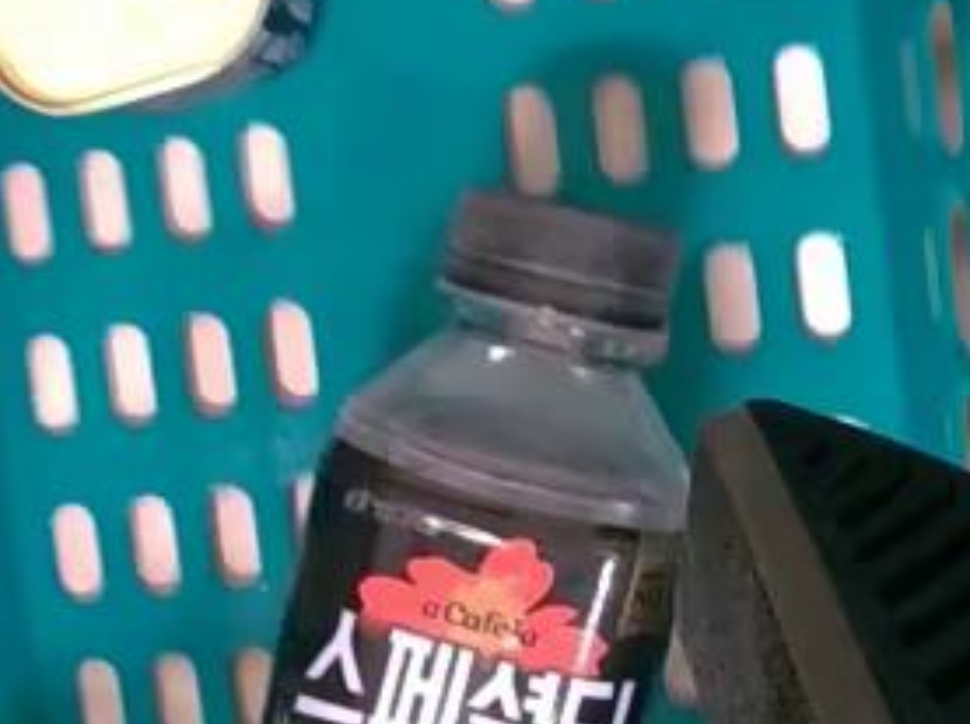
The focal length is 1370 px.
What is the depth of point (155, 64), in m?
0.236
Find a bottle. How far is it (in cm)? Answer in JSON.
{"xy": [477, 603], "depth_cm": 21.6}
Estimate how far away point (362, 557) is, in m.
0.221
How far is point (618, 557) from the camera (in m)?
0.216
